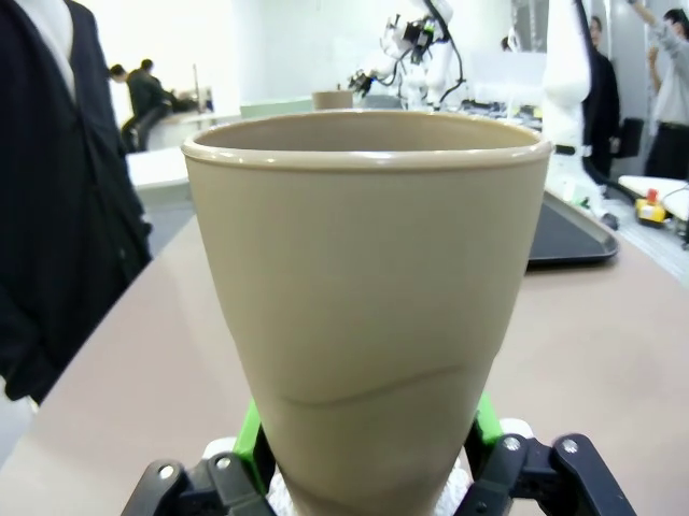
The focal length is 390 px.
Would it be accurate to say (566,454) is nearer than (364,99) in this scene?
Yes

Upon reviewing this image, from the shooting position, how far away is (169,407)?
8.62 inches

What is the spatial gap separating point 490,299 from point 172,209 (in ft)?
3.16

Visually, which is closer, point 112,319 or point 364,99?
point 112,319

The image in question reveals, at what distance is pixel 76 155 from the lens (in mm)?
406

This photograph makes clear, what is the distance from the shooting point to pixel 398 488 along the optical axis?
0.10 m

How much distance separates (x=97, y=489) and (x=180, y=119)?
3.71m

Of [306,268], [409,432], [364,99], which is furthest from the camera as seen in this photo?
[364,99]

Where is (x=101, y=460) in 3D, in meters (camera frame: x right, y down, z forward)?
(-0.141, 0.114, 0.174)

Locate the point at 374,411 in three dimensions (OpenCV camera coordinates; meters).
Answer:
(0.006, 0.032, 0.080)

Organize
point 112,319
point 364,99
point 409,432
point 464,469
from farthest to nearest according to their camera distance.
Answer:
1. point 364,99
2. point 112,319
3. point 464,469
4. point 409,432

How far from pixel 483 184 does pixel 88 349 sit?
1.062 feet

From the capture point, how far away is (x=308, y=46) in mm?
4199

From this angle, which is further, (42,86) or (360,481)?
(42,86)

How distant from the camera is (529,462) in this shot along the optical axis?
0.09m

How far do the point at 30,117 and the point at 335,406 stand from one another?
50.0cm

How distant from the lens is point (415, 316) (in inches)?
2.65

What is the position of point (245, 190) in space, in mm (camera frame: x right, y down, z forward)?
(-16, -12, 61)

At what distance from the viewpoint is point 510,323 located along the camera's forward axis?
289 mm

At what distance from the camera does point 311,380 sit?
77 millimetres

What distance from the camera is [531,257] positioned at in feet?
1.19

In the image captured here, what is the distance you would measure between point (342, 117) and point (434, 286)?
73mm

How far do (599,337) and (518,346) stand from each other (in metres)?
0.07
